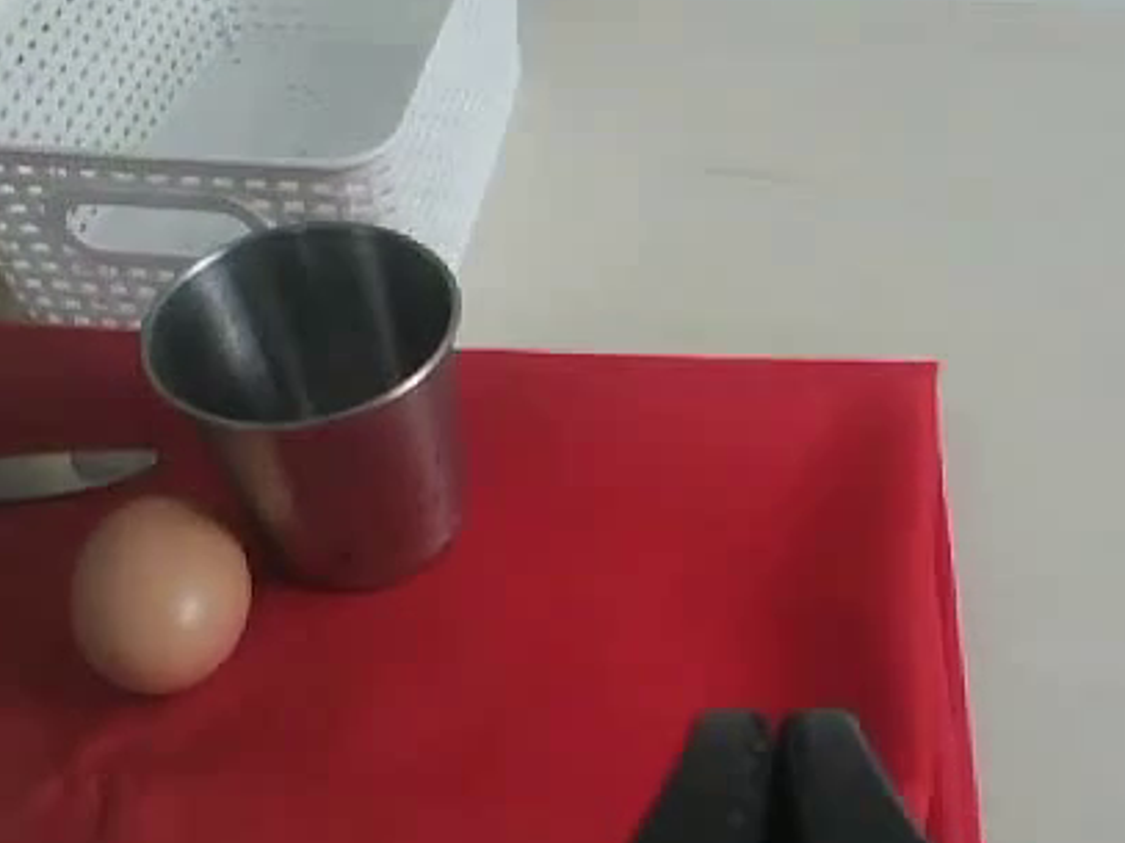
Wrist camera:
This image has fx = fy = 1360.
90 millimeters wide hole, the egg located at x=158, y=601 pass or not
yes
hey which is further back, the white basket located at x=233, y=48 or the red cloth located at x=581, y=626
the white basket
